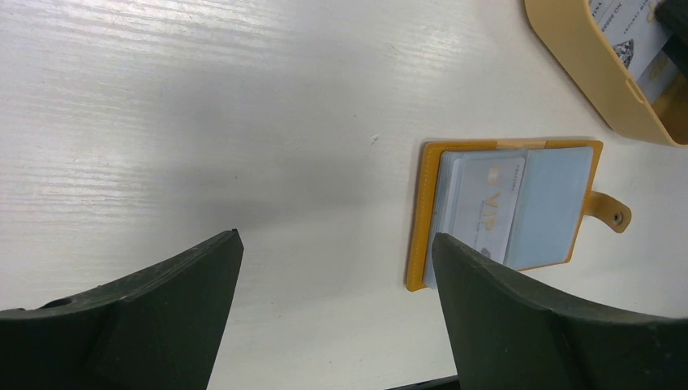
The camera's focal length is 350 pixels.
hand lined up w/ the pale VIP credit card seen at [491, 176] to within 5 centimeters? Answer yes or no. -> no
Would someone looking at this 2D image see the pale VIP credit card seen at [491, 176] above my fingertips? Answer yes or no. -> yes
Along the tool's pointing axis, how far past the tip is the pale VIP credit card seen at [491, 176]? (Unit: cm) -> 7.4 centimeters
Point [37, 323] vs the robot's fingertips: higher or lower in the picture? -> lower
